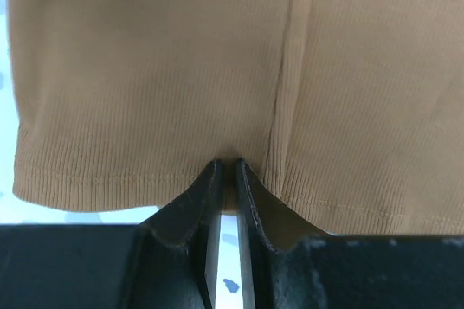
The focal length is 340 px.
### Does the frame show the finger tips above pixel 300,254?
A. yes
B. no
A.

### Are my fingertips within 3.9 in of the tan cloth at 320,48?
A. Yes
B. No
A.

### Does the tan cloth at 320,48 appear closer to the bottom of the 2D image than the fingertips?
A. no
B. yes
A.

